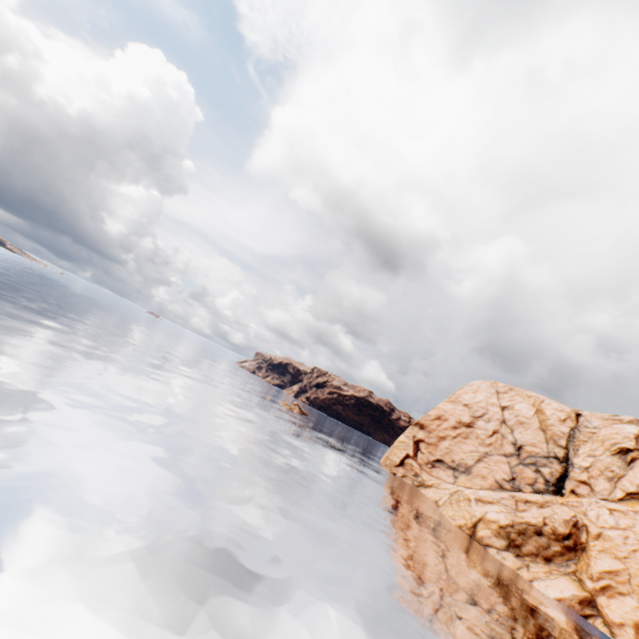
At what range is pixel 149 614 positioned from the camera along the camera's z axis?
9516mm

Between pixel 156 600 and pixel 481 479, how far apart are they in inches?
2523

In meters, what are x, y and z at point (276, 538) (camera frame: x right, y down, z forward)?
(-2.33, 11.74, 17.11)

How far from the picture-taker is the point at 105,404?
24.2 meters

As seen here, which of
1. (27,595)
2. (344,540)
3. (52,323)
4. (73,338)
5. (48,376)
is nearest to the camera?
(27,595)

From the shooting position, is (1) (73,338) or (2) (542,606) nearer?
(2) (542,606)

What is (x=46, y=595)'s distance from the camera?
8.65m

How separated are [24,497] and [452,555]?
32105 mm

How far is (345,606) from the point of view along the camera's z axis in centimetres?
1434

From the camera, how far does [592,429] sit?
56.2 metres

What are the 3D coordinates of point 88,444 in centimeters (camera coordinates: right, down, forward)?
(-1255, 680, 1734)

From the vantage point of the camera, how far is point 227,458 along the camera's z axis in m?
25.4

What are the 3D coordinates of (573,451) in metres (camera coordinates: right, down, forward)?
(43.99, 22.90, 55.31)

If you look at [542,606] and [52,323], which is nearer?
[542,606]

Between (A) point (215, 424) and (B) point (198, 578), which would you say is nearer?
(B) point (198, 578)

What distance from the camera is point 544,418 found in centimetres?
6231

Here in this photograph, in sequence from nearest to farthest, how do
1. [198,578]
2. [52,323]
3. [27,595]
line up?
[27,595] < [198,578] < [52,323]

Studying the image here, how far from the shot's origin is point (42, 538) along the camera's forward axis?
10.3 m

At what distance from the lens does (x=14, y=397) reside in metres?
18.5

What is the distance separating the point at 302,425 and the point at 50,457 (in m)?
51.4

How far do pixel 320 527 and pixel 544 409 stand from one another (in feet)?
202

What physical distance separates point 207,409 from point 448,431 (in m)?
53.4

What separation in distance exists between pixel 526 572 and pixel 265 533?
33437 millimetres
